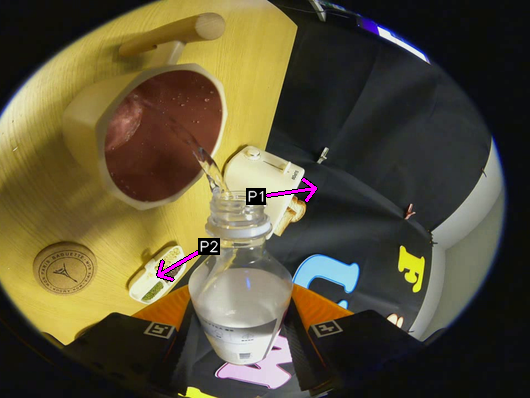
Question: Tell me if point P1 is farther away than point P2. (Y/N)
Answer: Y

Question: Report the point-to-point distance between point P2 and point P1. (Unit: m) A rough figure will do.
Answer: roughly 0.84 metres

